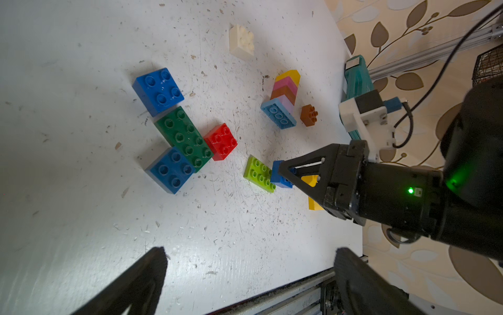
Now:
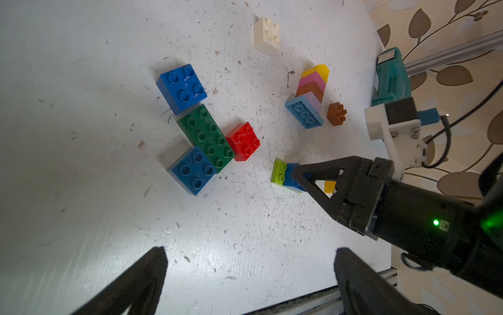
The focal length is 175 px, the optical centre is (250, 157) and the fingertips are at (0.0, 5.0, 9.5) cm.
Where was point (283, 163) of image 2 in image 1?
[260, 162]
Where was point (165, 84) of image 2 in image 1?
[142, 87]
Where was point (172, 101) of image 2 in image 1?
[149, 103]
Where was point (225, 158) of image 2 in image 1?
[203, 157]
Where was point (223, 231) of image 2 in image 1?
[203, 228]
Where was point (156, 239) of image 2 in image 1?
[135, 239]
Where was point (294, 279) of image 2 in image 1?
[274, 271]
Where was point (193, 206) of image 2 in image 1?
[172, 205]
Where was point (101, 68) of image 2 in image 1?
[74, 71]
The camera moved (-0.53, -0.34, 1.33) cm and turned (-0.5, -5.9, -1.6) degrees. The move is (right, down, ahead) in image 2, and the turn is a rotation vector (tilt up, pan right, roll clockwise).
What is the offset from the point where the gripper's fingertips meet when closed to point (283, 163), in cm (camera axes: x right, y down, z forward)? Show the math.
In image 1: (260, 162)
Lens distortion: small
With the camera's turn undone = (260, 162) rotated by (0.5, 5.9, 1.6) degrees = (278, 161)
Parallax in x = 278 - 283 = -5 px, too small to triangulate
Depth ≈ 25.5 cm
Right of the camera = (x - centre x) * depth / focal length = (283 - 250) * 25.5 / 175 = 4.8 cm
Down from the camera = (y - centre y) * depth / focal length = (163 - 157) * 25.5 / 175 = 0.9 cm
From the fingertips = (right, down, depth) - fingertips = (4.8, 0.9, 25.5) - (0.0, 5.0, 9.5) = (4.8, -4.1, 16.0) cm
Between the fingers? no
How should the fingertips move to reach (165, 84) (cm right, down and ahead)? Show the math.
In image 1: (142, 87)
Lens distortion: small
With the camera's turn undone = (142, 87) rotated by (0.5, 5.9, 1.6) degrees = (167, 87)
Parallax in y = 87 - 84 = 3 px, too small to triangulate
Depth ≈ 15.0 cm
Right of the camera ≈ -7.3 cm
Down from the camera ≈ -5.8 cm
From the fingertips = (right, down, depth) - fingertips = (-7.3, -5.8, 15.0) - (0.0, 5.0, 9.5) = (-7.3, -10.8, 5.5) cm
Between the fingers? no
